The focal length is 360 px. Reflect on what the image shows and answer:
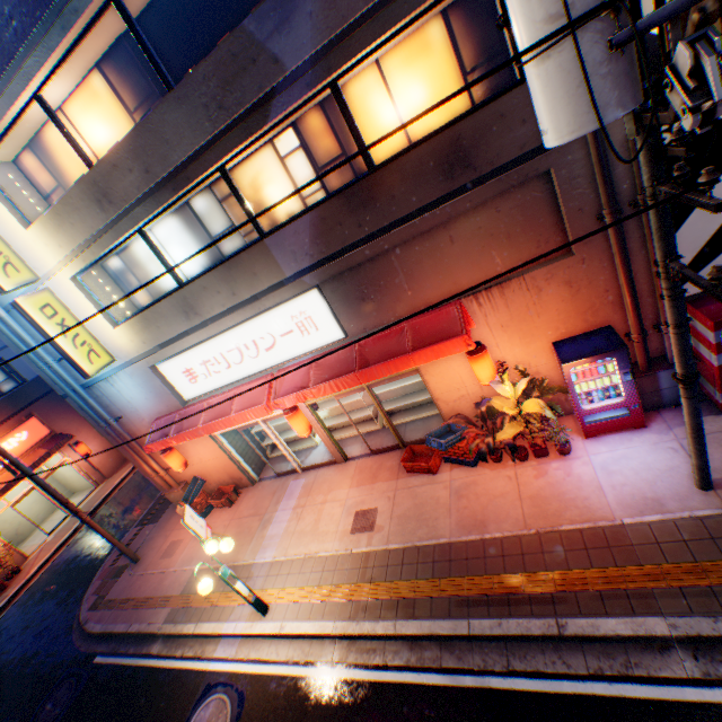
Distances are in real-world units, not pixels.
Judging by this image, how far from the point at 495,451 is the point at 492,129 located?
6556mm

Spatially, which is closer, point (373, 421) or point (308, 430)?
point (308, 430)

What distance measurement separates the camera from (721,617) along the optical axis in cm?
473

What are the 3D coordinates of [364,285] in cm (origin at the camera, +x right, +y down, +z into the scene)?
(9, -172, 829)

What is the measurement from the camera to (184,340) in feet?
32.6

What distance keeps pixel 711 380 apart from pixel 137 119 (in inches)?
514

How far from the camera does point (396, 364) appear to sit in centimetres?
775

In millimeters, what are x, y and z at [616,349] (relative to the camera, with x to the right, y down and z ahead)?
(4714, -219, 6660)

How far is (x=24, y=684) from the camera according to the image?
10.6 metres

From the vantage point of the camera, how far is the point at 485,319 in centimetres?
782

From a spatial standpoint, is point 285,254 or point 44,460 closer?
point 285,254

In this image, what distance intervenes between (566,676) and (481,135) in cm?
841

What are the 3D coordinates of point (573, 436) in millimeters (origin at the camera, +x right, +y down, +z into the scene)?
(4763, 1680, 8086)

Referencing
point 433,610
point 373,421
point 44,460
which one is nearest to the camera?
point 433,610

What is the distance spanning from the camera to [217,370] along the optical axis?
1059 centimetres

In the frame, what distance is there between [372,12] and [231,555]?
12.6 metres

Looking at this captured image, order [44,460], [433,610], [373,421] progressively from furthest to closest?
1. [44,460]
2. [373,421]
3. [433,610]

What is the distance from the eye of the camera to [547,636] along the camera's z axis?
5500 mm

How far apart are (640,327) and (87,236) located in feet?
40.6

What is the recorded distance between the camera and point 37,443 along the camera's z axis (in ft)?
61.8

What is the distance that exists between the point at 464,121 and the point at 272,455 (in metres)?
12.1

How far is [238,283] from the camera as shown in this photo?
8.62 m
